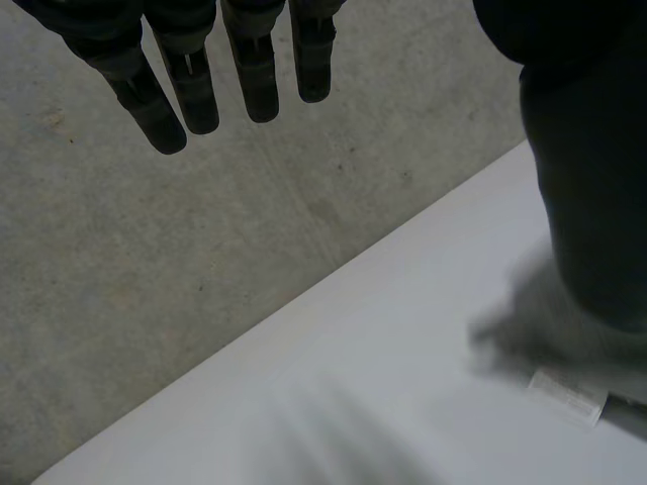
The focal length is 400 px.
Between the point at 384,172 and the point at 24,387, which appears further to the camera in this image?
the point at 384,172

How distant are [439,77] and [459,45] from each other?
0.084 metres

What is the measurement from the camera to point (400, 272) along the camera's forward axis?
1.848 ft

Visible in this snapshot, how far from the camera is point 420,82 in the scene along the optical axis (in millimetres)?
753

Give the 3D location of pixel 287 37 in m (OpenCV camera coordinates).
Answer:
(-0.061, -0.345, 0.654)

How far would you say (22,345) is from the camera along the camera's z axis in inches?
21.17

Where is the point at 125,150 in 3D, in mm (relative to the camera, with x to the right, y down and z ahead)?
(-289, -139, 573)

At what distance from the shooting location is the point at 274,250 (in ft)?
2.177

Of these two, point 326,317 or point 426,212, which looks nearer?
point 326,317

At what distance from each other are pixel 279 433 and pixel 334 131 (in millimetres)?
502

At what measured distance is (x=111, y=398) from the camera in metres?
0.581

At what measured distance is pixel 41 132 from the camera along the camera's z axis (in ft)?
1.751

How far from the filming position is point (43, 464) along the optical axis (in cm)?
55.2

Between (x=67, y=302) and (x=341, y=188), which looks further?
(x=341, y=188)

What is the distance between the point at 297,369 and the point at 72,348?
1.129 feet

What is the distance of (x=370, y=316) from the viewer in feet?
1.610

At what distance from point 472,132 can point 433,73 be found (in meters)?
0.145
